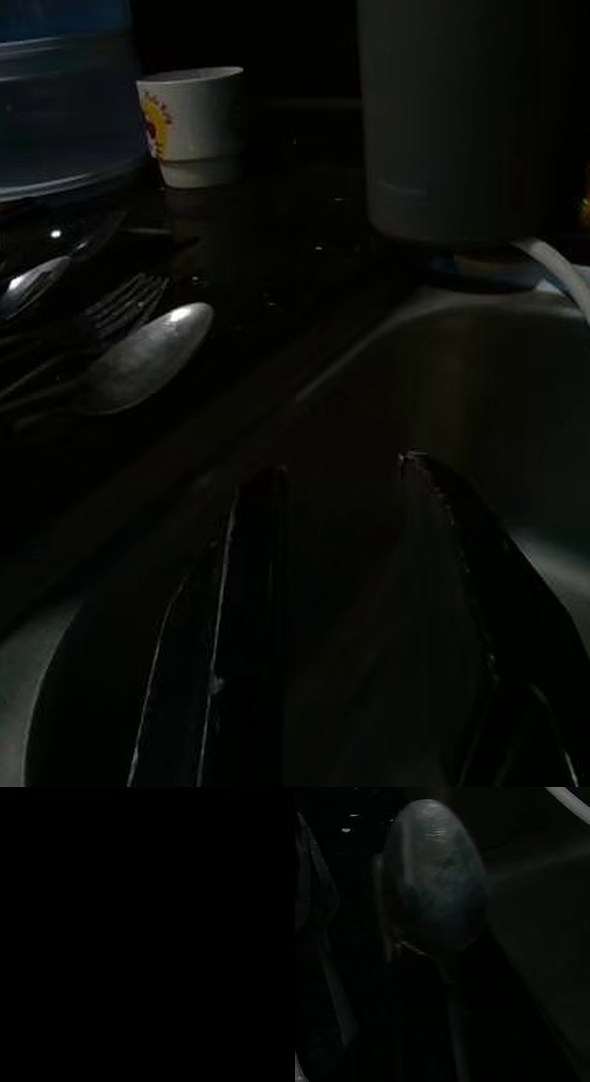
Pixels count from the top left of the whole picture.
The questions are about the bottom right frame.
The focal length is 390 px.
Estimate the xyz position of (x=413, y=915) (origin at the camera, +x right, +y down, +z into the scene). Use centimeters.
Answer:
(-0.9, -0.6, 12.2)

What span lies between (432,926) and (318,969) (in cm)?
4.9

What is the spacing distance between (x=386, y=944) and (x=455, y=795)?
258mm

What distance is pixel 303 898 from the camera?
6.52 inches

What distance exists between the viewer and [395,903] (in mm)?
125

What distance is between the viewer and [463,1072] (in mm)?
95

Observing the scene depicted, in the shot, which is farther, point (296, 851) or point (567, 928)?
point (567, 928)

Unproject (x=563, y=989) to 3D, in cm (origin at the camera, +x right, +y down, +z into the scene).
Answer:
(11.9, 5.4, 39.6)

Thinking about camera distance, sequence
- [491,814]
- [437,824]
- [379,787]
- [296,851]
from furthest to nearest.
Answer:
[491,814]
[379,787]
[296,851]
[437,824]

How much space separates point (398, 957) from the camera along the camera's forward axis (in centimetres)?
12.7

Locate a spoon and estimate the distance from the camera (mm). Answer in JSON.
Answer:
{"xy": [431, 878], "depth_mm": 118}

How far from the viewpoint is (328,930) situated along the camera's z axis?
6.11 inches

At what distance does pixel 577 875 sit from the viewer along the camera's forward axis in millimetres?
461

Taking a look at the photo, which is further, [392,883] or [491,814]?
[491,814]

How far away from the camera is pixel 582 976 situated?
0.404m

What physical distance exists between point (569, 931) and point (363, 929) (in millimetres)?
321

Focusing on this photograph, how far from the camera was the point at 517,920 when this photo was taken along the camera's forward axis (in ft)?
1.413

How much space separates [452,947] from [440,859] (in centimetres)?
2.8
